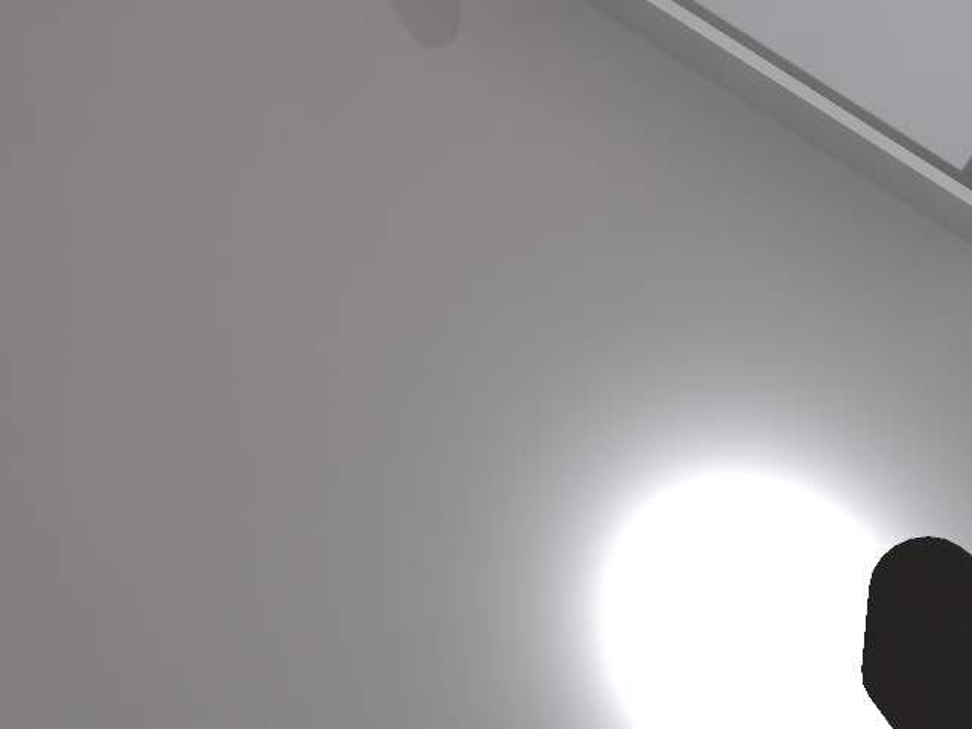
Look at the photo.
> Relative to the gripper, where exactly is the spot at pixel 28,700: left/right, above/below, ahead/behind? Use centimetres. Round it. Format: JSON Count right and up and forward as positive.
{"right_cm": -13, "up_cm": -10, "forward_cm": 14}
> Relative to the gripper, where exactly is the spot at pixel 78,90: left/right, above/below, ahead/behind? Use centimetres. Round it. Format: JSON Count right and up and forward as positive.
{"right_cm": -10, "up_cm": 8, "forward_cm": 15}
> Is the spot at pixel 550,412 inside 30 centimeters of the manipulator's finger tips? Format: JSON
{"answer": true}
